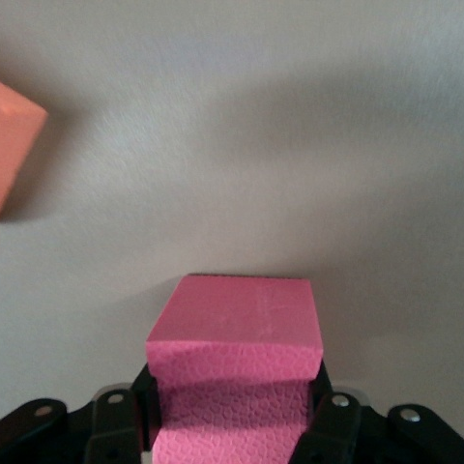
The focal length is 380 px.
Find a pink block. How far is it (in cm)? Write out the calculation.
Position in the image: (235, 345)
Opposite edges: (150, 369), (317, 369)
Size in the image = 317 − 150 = 167 px
Physical size ≈ 5.9 cm
Distance = focal length × physical size ÷ size in the image = 380 × 5.9 ÷ 167 = 13.4 cm
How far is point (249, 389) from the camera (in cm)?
13.3
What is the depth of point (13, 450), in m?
0.091
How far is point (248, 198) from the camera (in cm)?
17.3
